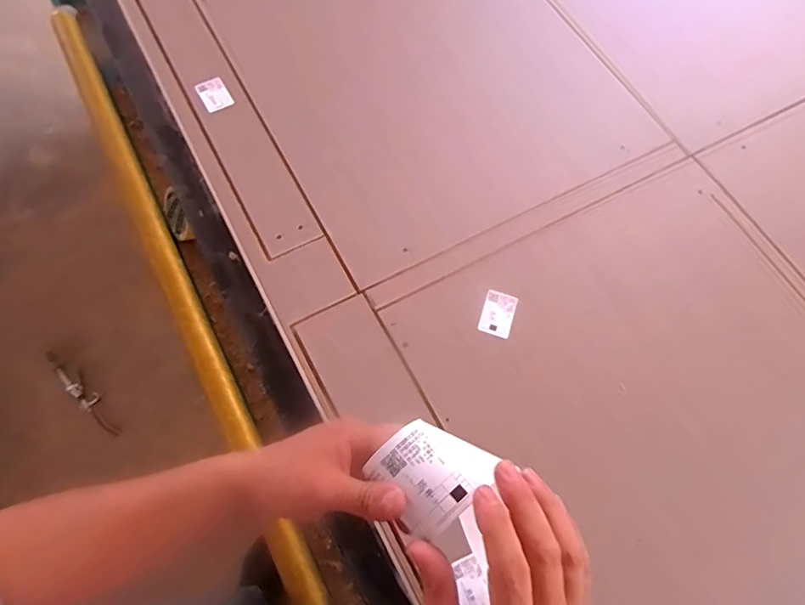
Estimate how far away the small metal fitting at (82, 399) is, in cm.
150.2
